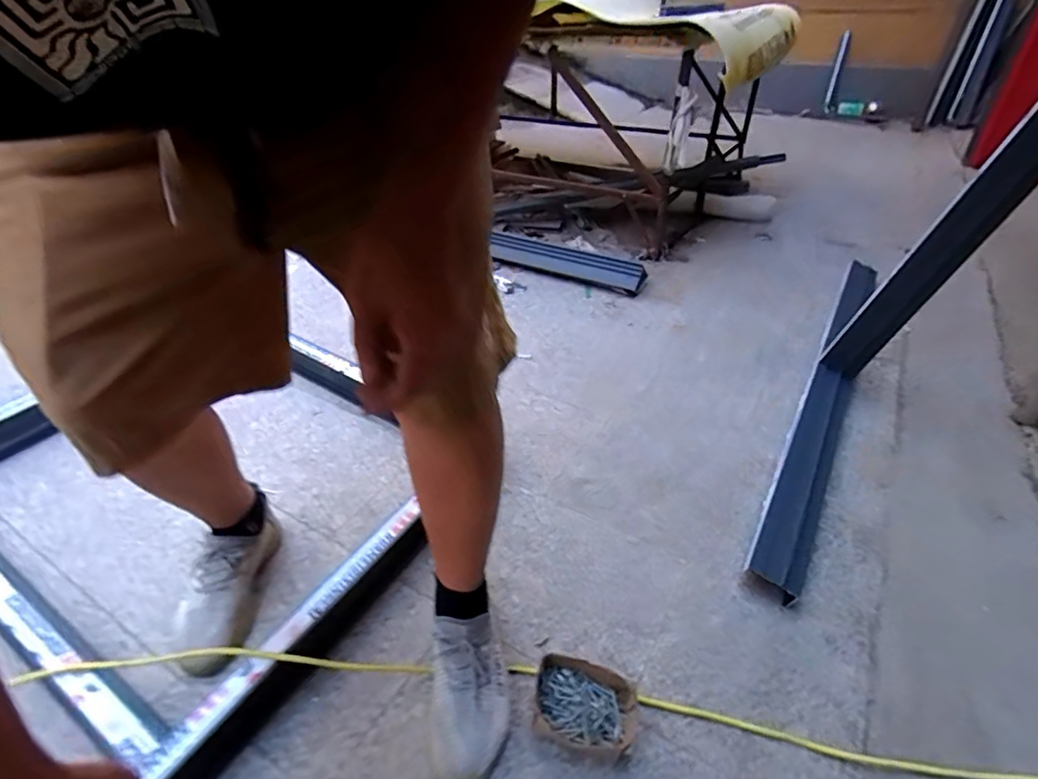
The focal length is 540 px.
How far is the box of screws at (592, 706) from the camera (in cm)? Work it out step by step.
Edges: (534, 693), (638, 724)
True size ~ 15.1 cm
Size in the image = sqrt((638 - 534)**2 + (724 - 693)**2) = 109 px
Distance = focal length * true size / size in the image = 540 * 15.1 / 109 = 74.8 cm
